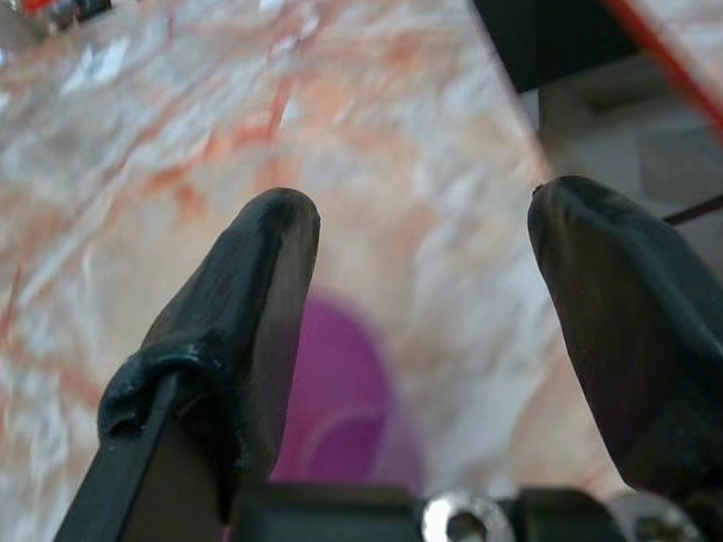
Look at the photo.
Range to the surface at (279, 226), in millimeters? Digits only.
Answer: 73
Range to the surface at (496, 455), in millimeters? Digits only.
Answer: 188
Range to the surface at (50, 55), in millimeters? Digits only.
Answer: 759
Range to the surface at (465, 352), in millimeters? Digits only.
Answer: 217
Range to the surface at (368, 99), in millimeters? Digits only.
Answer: 364
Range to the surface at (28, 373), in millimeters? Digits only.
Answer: 305
